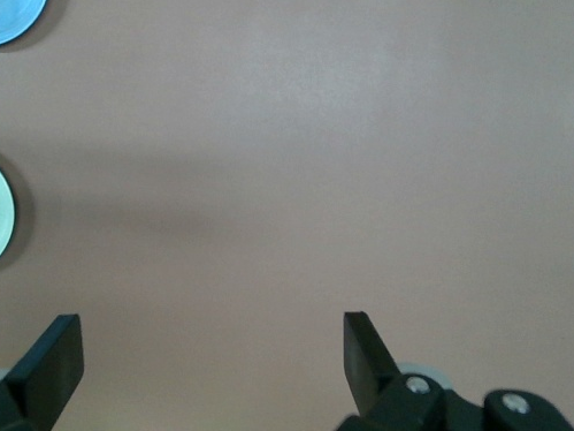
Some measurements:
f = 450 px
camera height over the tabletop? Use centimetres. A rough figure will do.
63 centimetres
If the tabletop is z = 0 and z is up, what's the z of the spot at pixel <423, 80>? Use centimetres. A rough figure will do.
0 centimetres
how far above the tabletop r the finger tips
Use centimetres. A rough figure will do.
47 centimetres
